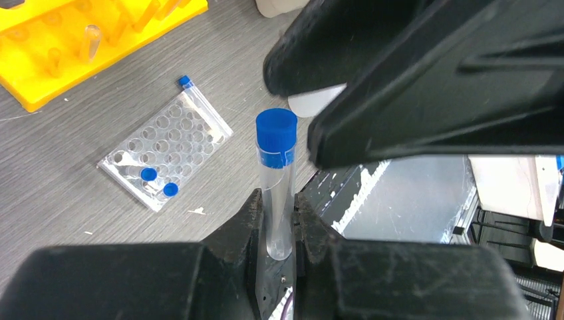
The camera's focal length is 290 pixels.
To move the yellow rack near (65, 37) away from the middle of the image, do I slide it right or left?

left

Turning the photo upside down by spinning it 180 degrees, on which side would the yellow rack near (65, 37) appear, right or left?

right

